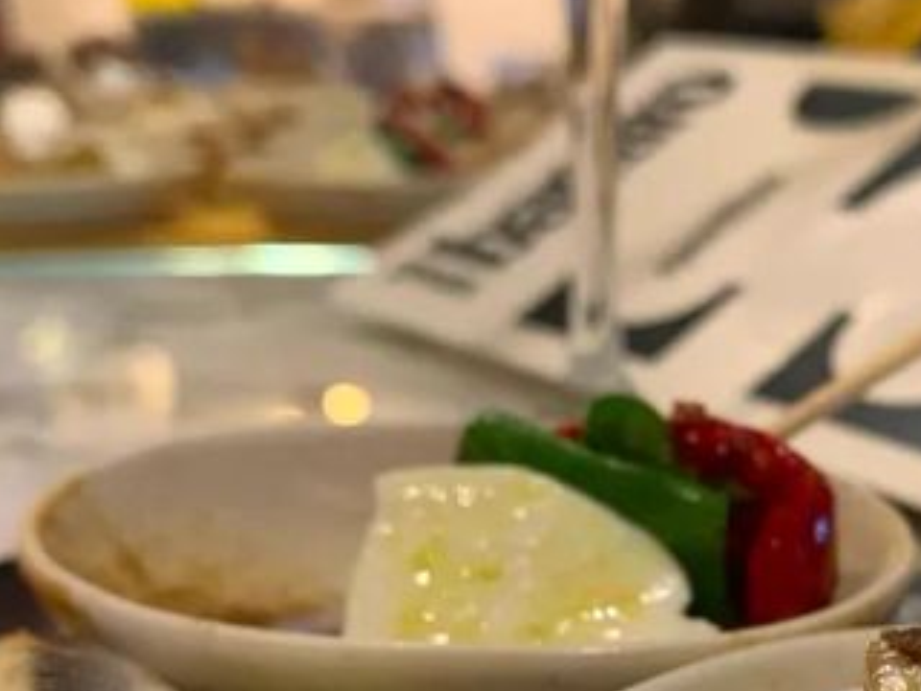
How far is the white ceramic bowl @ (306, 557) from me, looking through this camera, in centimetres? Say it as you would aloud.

thirty-five centimetres

